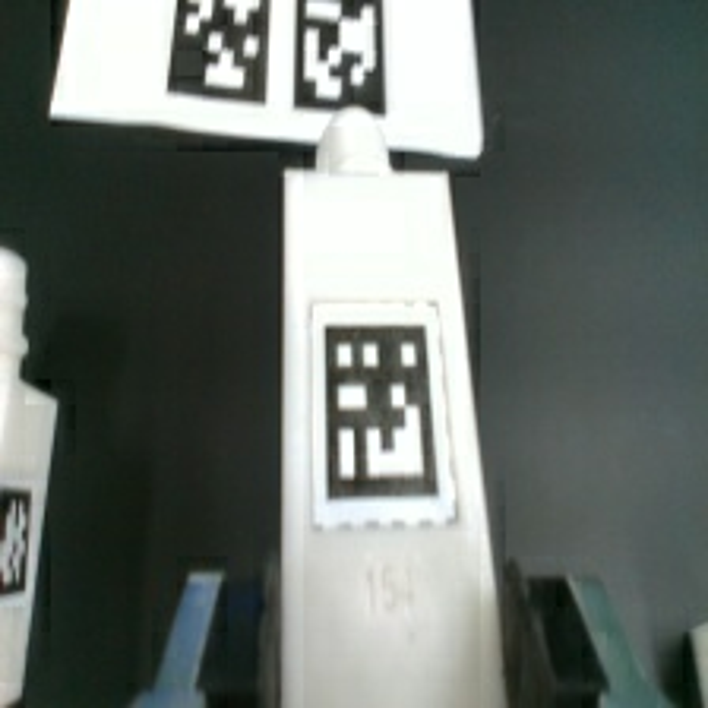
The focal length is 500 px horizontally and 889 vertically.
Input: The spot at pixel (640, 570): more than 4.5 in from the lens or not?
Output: Yes
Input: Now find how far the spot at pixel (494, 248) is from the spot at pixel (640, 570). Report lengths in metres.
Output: 0.102 m
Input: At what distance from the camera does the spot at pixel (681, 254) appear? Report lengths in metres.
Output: 0.256 m
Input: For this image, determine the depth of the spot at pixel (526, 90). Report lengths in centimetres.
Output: 27.5 cm
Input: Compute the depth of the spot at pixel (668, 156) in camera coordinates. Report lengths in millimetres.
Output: 273 mm
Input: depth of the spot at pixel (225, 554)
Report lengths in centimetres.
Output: 19.4 cm
